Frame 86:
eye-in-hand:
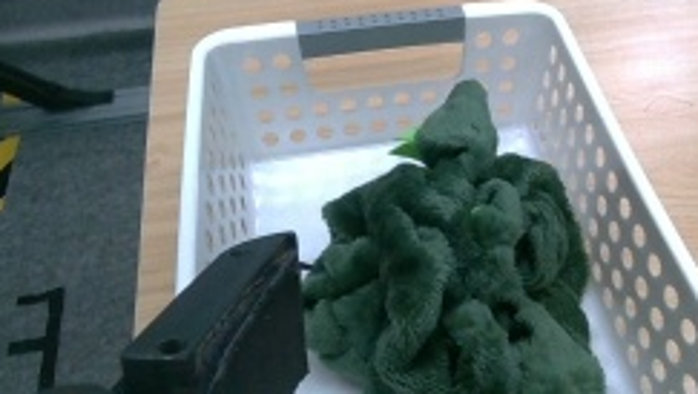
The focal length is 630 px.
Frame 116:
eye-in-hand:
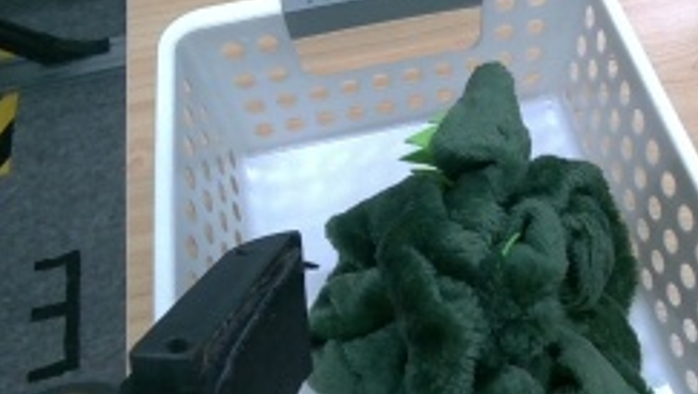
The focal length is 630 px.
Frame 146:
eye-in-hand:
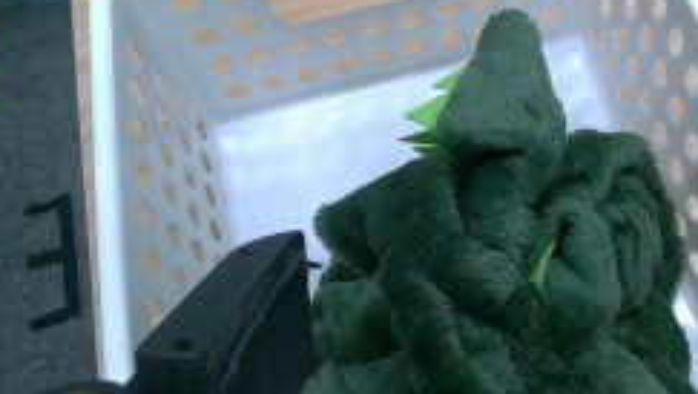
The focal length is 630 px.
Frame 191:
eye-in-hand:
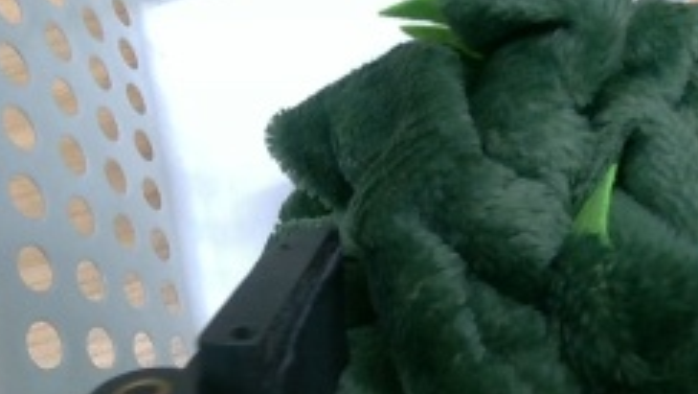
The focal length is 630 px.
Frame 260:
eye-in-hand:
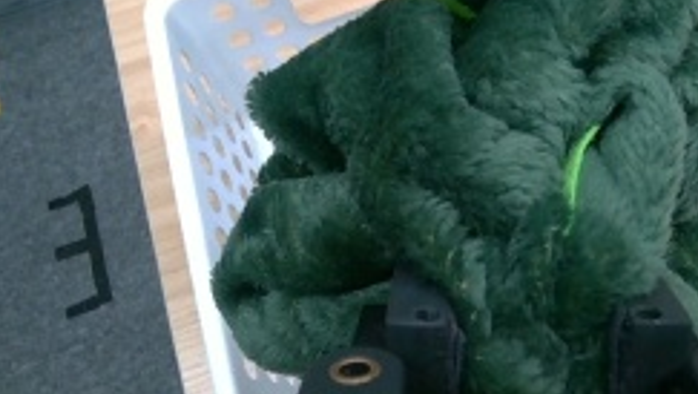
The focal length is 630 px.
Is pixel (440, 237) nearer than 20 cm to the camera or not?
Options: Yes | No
Yes
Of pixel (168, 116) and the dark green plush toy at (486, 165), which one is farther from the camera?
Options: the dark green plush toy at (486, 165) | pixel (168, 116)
pixel (168, 116)
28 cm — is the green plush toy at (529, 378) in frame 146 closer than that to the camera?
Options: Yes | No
Yes
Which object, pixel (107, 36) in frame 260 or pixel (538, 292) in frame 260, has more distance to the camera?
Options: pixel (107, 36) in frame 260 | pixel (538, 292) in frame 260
pixel (107, 36) in frame 260
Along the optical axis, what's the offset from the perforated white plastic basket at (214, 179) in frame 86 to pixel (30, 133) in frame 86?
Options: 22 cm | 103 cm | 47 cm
103 cm
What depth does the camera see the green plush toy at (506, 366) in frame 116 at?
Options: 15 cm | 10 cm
15 cm
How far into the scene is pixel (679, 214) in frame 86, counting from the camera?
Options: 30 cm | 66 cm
30 cm
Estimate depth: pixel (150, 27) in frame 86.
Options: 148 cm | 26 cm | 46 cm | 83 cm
148 cm
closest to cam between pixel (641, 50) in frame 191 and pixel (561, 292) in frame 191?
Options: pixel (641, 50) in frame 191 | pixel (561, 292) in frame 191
pixel (561, 292) in frame 191
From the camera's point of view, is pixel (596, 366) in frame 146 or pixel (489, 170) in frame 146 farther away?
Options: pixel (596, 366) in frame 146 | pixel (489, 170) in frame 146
pixel (489, 170) in frame 146
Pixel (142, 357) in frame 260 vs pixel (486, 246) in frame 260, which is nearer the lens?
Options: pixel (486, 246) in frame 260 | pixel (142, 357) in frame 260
pixel (486, 246) in frame 260
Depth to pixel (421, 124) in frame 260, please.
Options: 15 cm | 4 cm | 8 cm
8 cm
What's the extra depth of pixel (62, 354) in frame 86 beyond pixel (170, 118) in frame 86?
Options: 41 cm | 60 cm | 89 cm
60 cm
